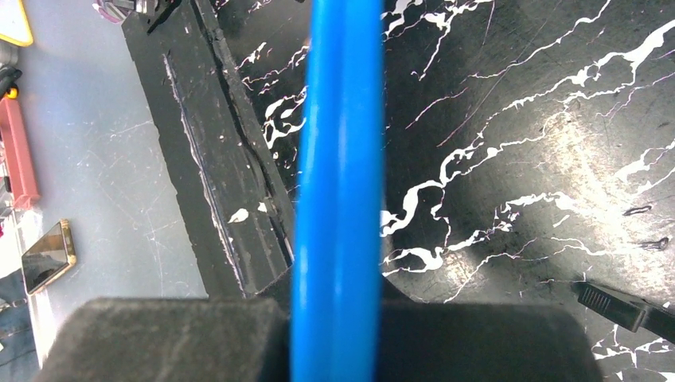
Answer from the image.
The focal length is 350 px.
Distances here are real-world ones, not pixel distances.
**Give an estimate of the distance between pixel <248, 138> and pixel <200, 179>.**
8.2cm

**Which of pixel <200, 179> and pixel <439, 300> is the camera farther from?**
Pixel <200, 179>

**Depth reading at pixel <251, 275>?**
35.8cm

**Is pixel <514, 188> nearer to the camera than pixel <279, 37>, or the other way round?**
Pixel <514, 188>

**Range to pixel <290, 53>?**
33.4cm

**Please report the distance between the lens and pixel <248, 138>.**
36.3cm

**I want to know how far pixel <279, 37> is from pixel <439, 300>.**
28.4cm

